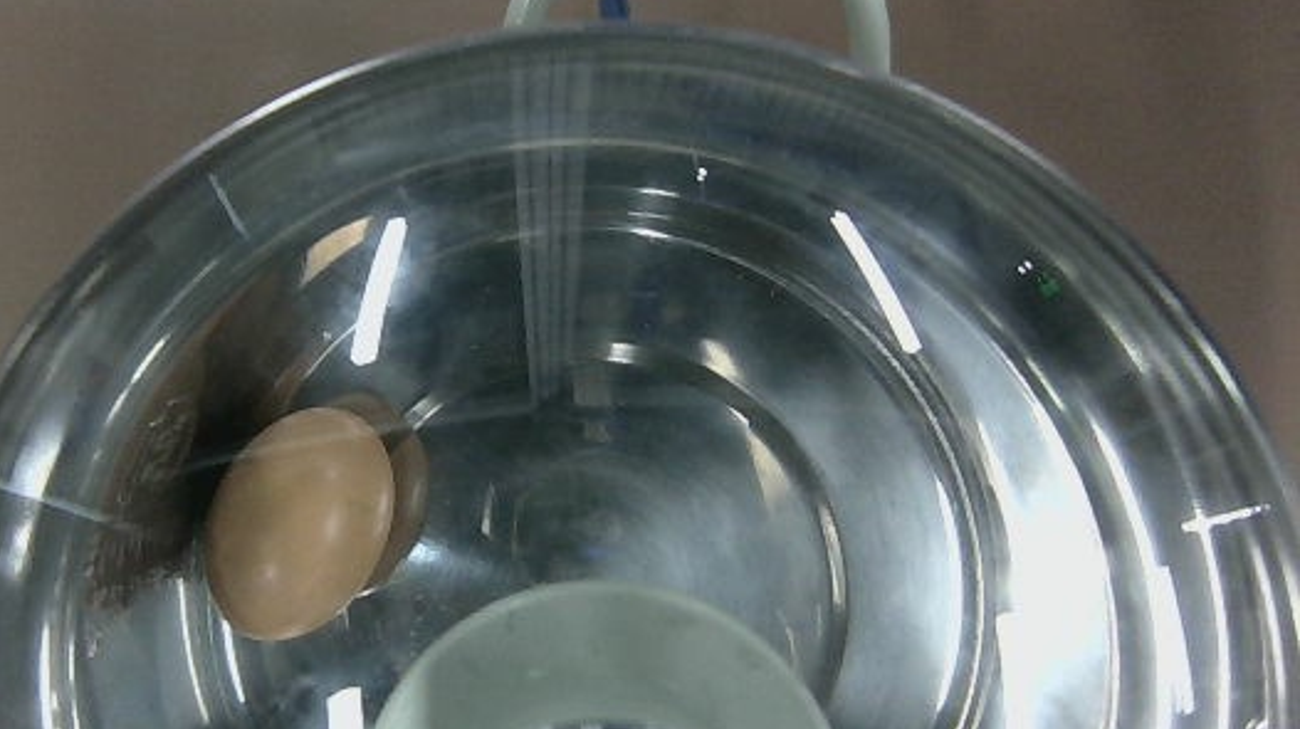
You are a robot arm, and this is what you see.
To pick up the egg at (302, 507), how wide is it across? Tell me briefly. Best guess: 5.4 centimeters.
